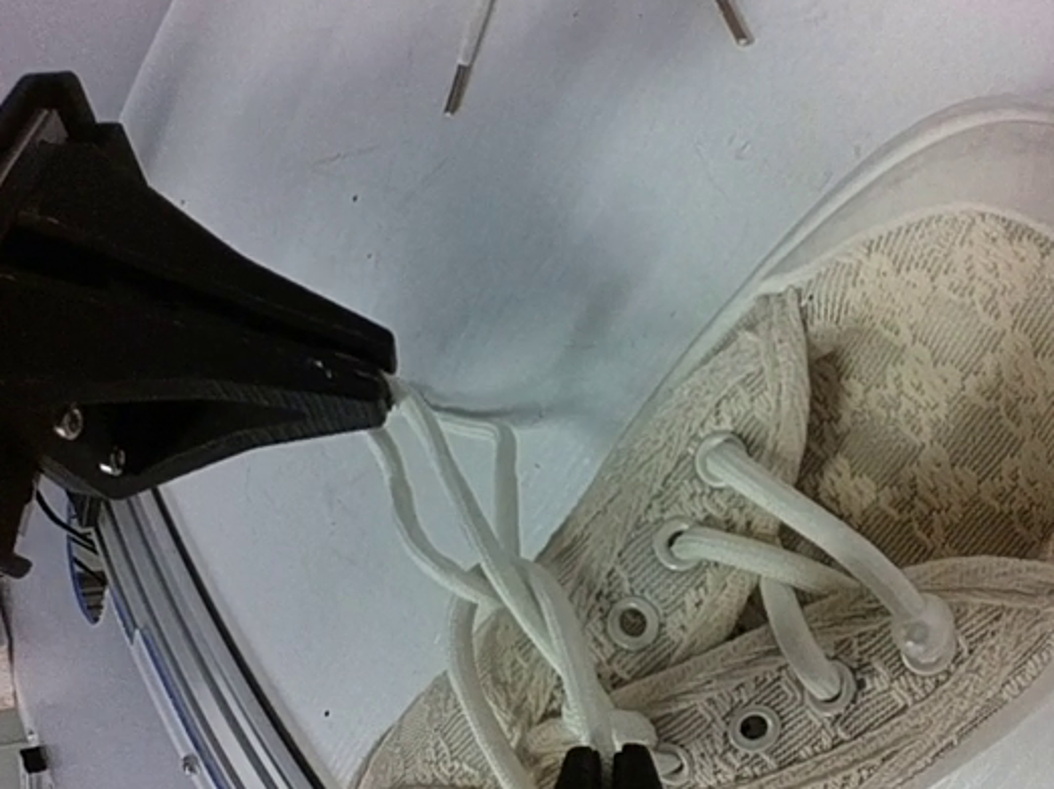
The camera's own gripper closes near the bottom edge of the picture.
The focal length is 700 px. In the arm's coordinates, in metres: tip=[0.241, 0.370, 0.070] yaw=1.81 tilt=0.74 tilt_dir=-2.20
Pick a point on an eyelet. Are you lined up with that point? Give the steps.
Eyelet: pixel (754, 729)
Where the gripper would land, going straight down: (671, 736)
Error right in the image ≈ 0.012 m
Error up in the image ≈ 0.000 m
Image right, in the arm's axes = (cos(yaw), sin(yaw)) = (cos(1.81), sin(1.81)) = (-0.237, 0.972)
Image up, in the arm's axes = (-sin(yaw), cos(yaw)) = (-0.972, -0.237)
Move = error right × image right + error up × image up = 0.012 × (-0.237, 0.972) + 0.000 × (-0.972, -0.237) = (-0.003, 0.012) m
Target = tip + move = (0.241, 0.370) + (-0.003, 0.012) = (0.238, 0.382) m
Length of the move = √((-0.003)² + 0.012²) = 0.012 m
Lined up (within 0.02 m)? 0.012 < 0.02, so yes
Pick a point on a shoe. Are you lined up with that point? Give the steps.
Shoe: pixel (911, 477)
Where the gripper would land, going straight down: (671, 736)
Error right in the image ≈ 0.035 m
Error up in the image ≈ 0.042 m
Image right, in the arm's axes = (cos(yaw), sin(yaw)) = (cos(1.81), sin(1.81)) = (-0.237, 0.972)
Image up, in the arm's axes = (-sin(yaw), cos(yaw)) = (-0.972, -0.237)
Move = error right × image right + error up × image up = 0.035 × (-0.237, 0.972) + 0.042 × (-0.972, -0.237) = (-0.049, 0.024) m
Target = tip + move = (0.241, 0.370) + (-0.049, 0.024) = (0.192, 0.394) m
Length of the move = √((-0.049)² + 0.024²) = 0.055 m
Lined up (within 0.02 m)? 0.055 ≥ 0.02, so no
